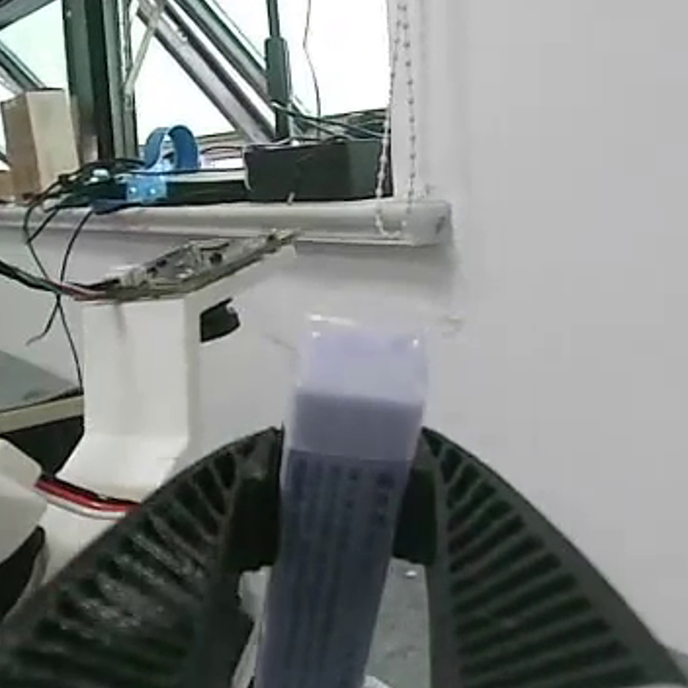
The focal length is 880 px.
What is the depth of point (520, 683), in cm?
8.3
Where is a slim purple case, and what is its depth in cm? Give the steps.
Position in the image: (335, 583)
Edges: (281, 514), (392, 535)
Apparent size = √((392 - 281)² + (535 - 514)²) = 113 px
Actual size ≈ 1.6 cm
Distance = focal length × actual size / apparent size = 880 × 1.6 / 113 = 12.5 cm
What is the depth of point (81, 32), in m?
1.638
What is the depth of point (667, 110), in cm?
54.7
